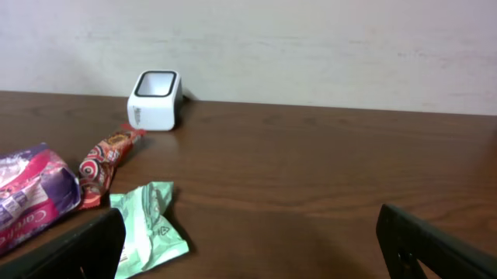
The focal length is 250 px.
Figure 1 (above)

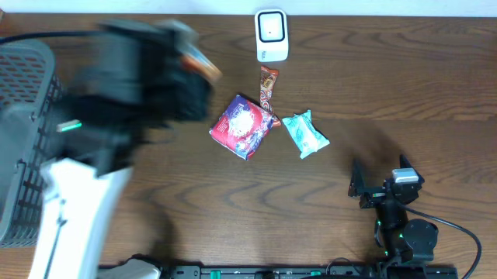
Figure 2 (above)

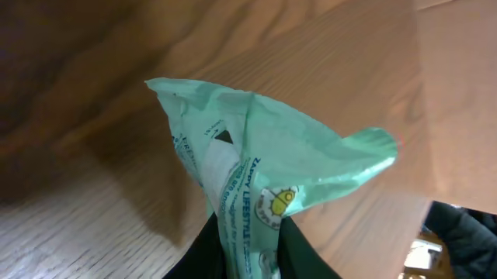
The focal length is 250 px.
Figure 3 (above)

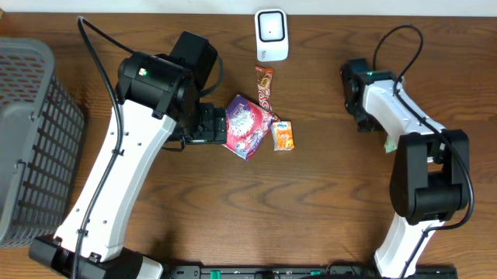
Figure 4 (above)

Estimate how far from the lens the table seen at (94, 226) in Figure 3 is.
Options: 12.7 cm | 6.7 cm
12.7 cm

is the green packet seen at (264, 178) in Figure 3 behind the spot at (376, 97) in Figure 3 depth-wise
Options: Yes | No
No

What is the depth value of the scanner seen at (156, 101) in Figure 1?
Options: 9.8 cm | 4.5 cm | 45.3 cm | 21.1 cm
45.3 cm

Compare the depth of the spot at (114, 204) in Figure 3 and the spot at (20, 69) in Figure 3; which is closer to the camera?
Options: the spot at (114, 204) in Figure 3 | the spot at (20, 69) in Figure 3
the spot at (20, 69) in Figure 3

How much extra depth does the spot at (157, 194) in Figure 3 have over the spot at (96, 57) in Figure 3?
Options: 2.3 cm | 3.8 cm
2.3 cm

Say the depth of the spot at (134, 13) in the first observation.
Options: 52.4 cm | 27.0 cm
52.4 cm

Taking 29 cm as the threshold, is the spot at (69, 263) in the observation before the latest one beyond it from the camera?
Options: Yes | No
No

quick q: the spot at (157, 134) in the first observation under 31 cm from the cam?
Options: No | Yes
No

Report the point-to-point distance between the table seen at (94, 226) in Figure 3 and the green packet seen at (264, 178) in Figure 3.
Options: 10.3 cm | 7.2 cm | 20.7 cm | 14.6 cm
10.3 cm

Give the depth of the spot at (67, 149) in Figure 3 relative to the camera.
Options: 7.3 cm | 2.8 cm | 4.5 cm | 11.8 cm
11.8 cm

